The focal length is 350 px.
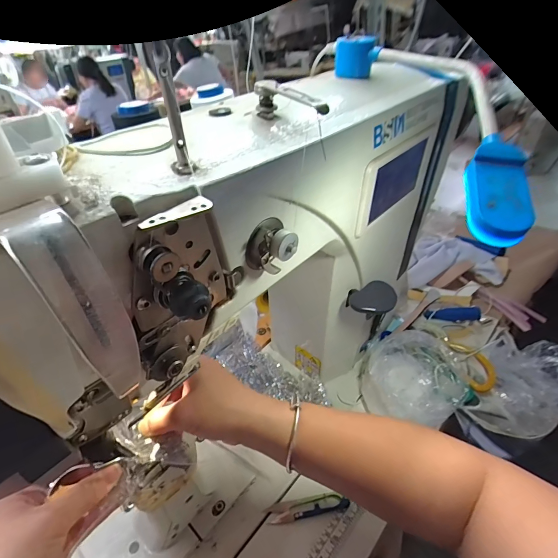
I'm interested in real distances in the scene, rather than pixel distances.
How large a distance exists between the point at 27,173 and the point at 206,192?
0.273ft

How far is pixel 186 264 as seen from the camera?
8.14 inches

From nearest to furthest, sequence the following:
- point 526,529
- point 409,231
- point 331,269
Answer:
point 526,529 → point 331,269 → point 409,231

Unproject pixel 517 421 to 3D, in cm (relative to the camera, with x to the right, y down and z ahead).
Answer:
(35.2, 21.1, 51.0)

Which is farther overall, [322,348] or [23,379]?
[322,348]

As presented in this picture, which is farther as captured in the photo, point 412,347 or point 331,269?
point 412,347

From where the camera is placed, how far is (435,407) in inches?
17.78

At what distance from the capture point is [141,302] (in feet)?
0.627

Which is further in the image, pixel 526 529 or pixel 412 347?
pixel 412 347

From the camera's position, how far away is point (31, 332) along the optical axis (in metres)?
0.158

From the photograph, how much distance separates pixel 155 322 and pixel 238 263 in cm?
6.7

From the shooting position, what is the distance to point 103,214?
6.49 inches

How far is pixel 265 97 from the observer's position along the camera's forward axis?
25.1cm

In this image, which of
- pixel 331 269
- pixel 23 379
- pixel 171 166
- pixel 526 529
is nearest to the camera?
pixel 23 379

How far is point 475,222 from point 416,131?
8.30 inches

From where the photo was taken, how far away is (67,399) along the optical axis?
0.187 m

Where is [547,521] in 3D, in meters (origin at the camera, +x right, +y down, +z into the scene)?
(0.177, 0.160, 0.228)

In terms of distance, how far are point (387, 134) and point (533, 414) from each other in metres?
0.487

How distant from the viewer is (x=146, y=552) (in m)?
0.389

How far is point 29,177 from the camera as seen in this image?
0.141 meters

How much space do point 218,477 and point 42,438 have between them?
12.40 inches

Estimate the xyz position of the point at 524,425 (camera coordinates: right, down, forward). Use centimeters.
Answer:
(36.6, 21.8, 51.4)

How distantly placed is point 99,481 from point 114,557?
0.199 metres
